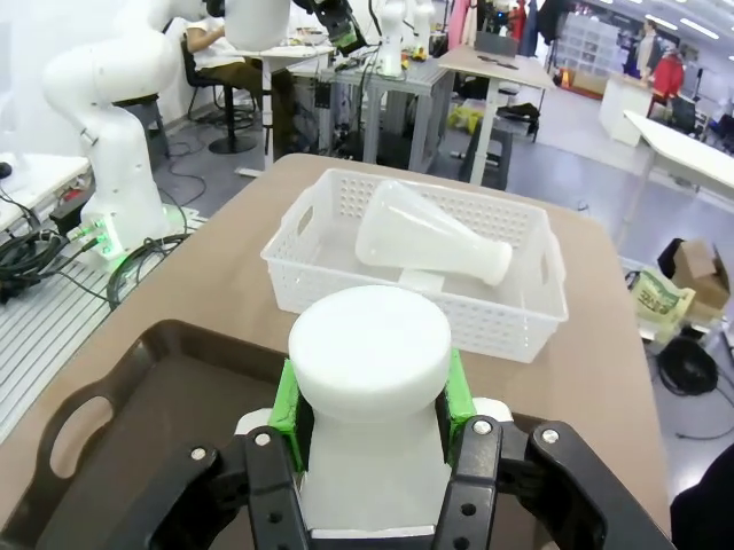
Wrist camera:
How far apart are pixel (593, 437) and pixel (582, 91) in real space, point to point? Around 7.052 m
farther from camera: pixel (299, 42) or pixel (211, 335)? Pixel (299, 42)
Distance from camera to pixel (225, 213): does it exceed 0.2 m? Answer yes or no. Yes
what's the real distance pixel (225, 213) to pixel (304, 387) Around 0.505 m
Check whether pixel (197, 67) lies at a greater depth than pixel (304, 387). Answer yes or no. Yes
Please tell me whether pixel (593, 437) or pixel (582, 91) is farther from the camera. Pixel (582, 91)
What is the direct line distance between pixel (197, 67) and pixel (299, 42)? Around 0.762 m
